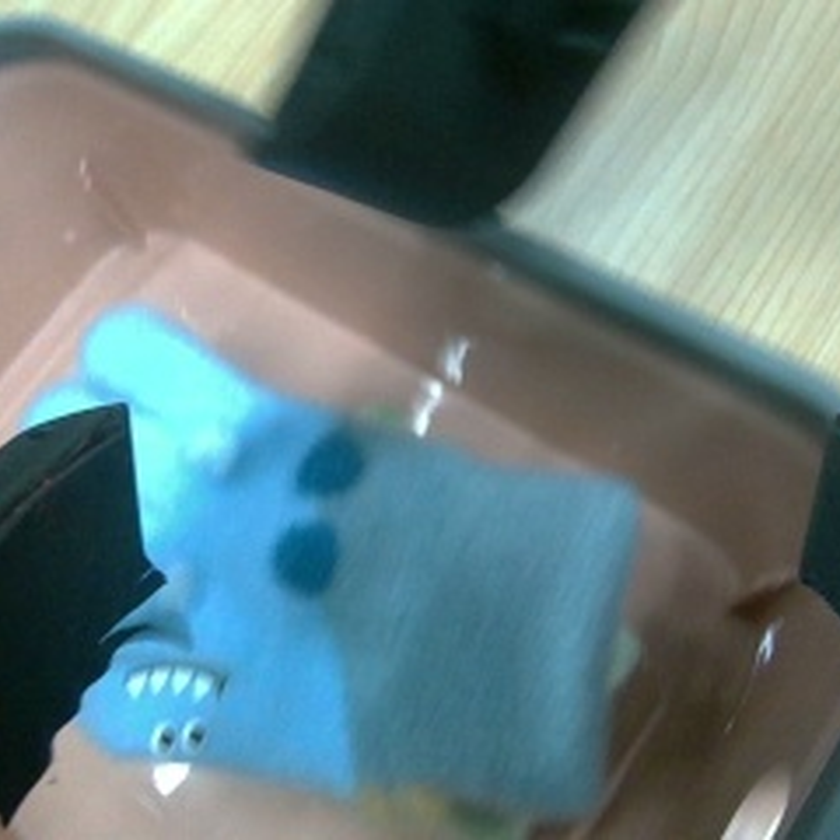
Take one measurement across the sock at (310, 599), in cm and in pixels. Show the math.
Actual size ~ 7.1 cm
Endpoints: (276, 778), (347, 414)
Size in the image = sqrt((347 - 276)**2 + (778 - 414)**2) = 371 px
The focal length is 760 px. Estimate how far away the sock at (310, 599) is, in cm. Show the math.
Depth = focal length * actual size / size in the image = 760 * 7.1 / 371 = 14.5 cm
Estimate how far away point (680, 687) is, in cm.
18.9
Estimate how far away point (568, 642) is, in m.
0.125
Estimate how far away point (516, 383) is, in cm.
19.9
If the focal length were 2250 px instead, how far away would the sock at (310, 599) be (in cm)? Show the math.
Depth = focal length * actual size / size in the image = 2250 * 7.1 / 371 = 43.1 cm
